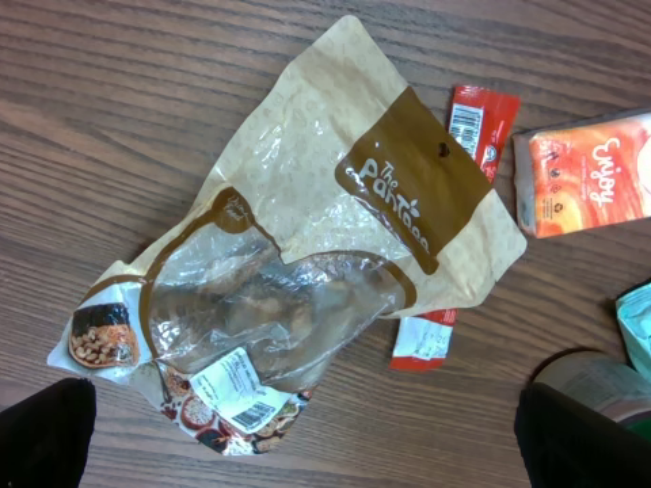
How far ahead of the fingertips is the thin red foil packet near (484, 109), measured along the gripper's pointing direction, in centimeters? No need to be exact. Approximately 15 centimeters.
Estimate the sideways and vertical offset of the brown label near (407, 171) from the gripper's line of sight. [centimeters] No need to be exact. 4 centimeters to the right and 2 centimeters up.
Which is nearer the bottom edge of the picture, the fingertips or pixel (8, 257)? The fingertips are closer to the bottom edge than pixel (8, 257).
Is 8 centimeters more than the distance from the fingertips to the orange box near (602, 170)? No.
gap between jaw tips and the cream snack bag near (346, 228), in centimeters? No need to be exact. Around 12 centimeters, I'd say.
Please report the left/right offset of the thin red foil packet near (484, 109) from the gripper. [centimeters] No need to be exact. About 9 centimeters to the right.
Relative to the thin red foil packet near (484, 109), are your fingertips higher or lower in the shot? The fingertips are lower in the shot.
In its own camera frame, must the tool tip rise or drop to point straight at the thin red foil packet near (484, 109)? Up.
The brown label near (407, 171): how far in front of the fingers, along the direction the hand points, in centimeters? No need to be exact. Roughly 13 centimeters.
